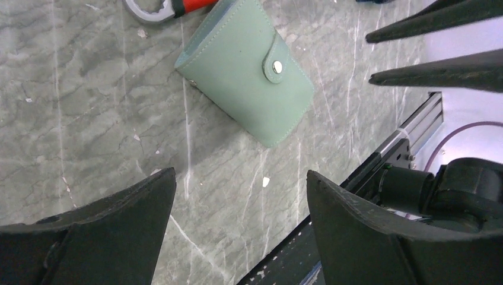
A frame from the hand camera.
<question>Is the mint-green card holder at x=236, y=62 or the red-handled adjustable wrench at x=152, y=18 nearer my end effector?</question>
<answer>mint-green card holder</answer>
